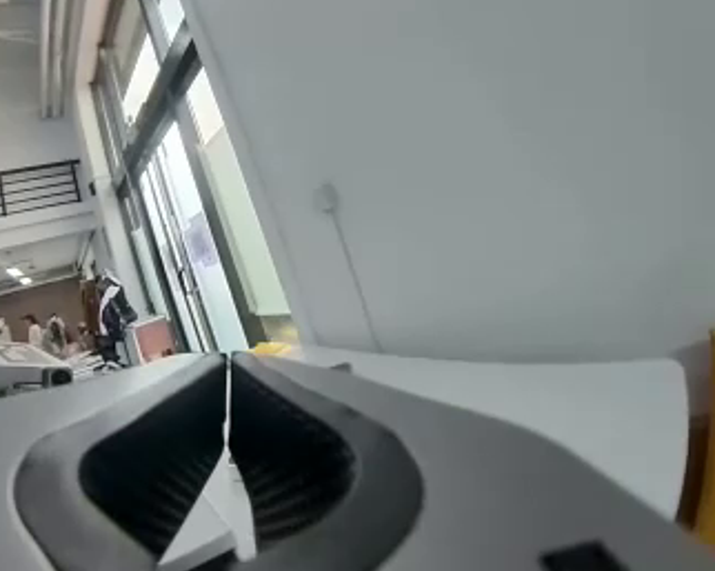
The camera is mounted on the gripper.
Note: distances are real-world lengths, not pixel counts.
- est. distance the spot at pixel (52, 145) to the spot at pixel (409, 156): 6.43 m.
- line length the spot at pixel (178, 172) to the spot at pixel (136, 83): 1.56 m.
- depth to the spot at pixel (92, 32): 2.48 m.
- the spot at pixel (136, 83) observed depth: 2.68 m.
